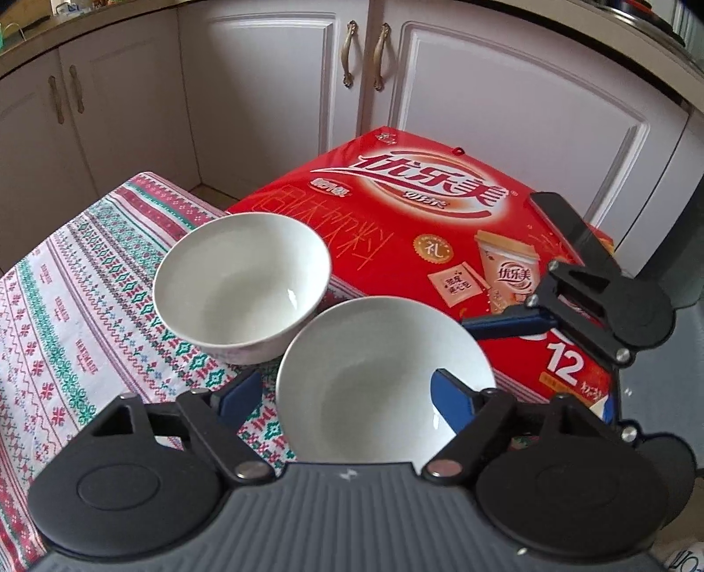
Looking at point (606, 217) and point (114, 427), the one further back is point (606, 217).
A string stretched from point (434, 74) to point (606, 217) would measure 0.408 metres.
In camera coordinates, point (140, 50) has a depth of 0.565 metres.
